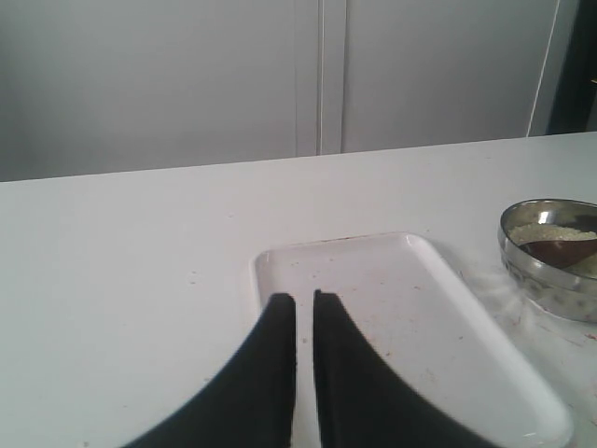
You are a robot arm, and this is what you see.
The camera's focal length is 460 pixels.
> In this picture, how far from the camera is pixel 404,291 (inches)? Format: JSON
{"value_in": 17.5}
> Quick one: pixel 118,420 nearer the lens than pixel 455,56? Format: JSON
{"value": true}
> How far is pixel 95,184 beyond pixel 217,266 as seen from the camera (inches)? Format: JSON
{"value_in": 7.2}
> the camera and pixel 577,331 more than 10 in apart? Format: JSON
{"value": true}
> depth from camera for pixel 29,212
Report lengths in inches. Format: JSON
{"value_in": 23.8}
